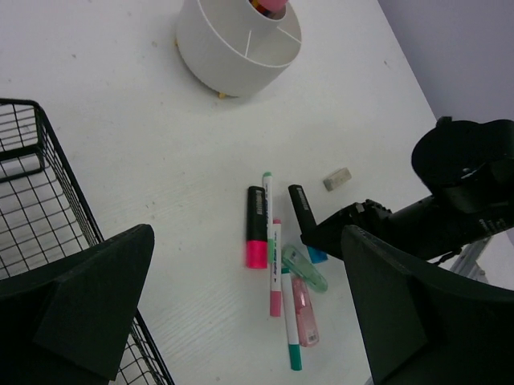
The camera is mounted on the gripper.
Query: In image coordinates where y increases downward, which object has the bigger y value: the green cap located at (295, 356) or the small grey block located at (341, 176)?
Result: the green cap
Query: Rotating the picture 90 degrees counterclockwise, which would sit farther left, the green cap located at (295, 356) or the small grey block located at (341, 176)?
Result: the small grey block
